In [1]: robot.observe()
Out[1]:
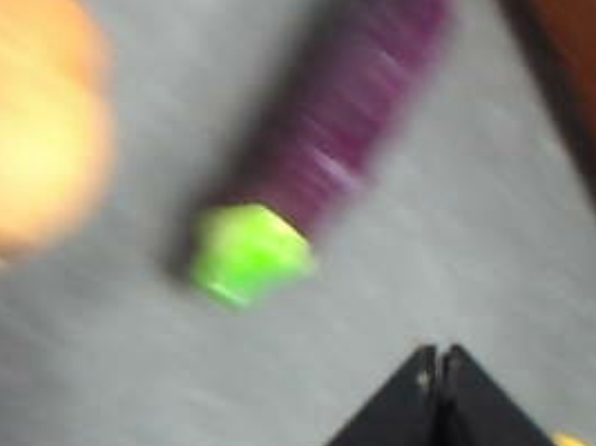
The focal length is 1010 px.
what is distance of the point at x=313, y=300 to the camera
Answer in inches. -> 12.4 inches.
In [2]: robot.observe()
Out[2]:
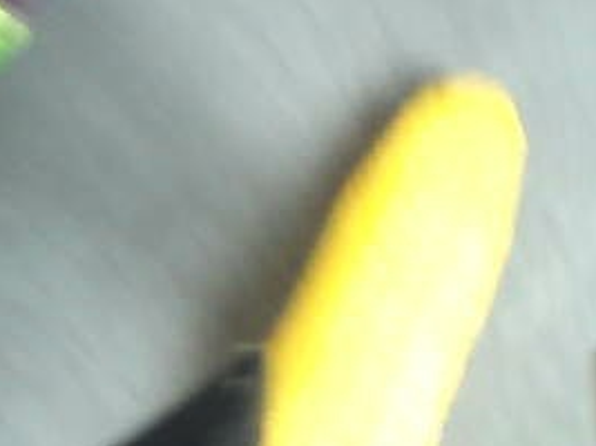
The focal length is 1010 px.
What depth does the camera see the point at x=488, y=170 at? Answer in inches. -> 9.2 inches.
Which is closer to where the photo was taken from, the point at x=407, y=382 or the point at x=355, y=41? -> The point at x=407, y=382.
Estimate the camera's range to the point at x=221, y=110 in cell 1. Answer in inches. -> 13.1 inches.
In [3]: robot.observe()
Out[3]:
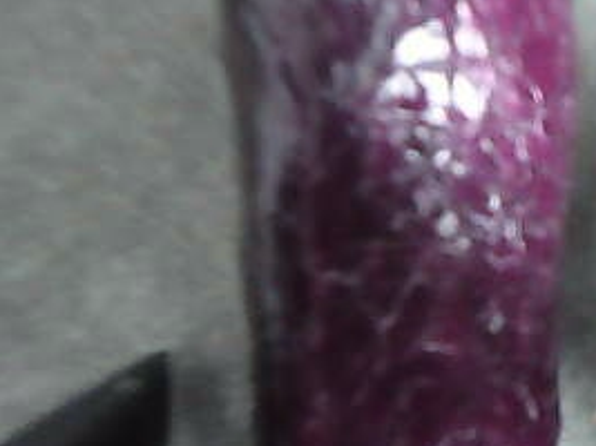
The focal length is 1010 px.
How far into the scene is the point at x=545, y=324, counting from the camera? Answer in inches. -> 4.3 inches.
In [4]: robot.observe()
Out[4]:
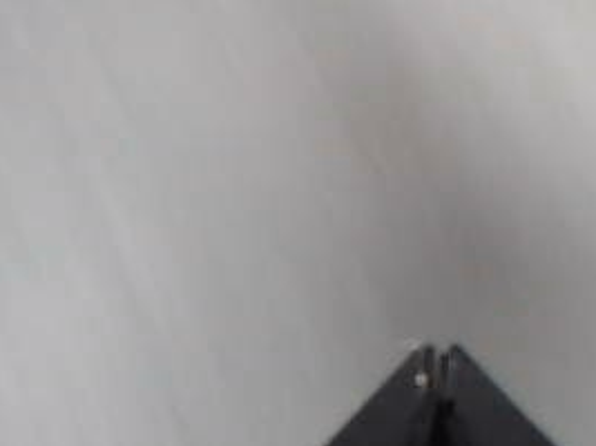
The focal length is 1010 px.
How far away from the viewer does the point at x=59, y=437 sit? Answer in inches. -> 18.7 inches.
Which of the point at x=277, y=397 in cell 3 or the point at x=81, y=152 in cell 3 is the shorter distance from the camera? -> The point at x=277, y=397 in cell 3.
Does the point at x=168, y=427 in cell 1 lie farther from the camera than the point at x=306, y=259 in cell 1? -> No.
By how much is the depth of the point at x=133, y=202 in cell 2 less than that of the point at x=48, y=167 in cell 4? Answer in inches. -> 11.7 inches.
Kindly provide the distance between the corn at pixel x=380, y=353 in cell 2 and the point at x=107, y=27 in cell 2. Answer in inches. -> 4.2 inches.
